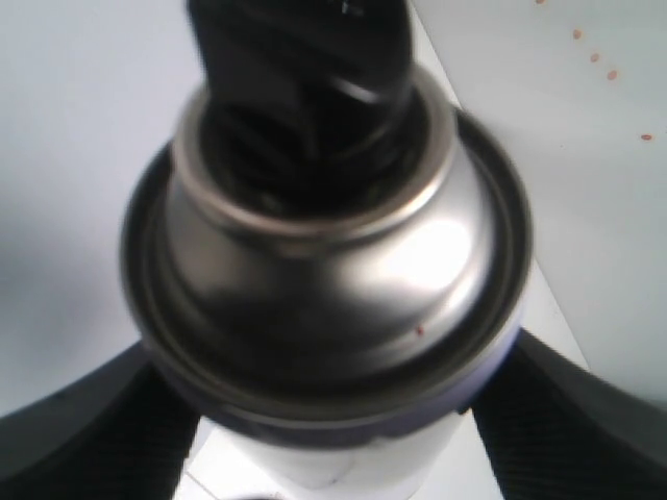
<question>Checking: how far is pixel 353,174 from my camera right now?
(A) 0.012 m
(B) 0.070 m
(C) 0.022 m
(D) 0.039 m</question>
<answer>B</answer>
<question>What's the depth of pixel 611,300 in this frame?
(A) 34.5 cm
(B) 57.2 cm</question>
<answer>B</answer>
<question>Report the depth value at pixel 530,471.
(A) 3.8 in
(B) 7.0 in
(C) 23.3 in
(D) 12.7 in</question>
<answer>A</answer>
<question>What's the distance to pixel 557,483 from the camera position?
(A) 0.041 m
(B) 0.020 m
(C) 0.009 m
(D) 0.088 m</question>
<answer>D</answer>
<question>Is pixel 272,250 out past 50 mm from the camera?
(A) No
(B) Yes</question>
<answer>B</answer>
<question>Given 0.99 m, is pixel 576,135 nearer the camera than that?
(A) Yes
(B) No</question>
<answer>A</answer>
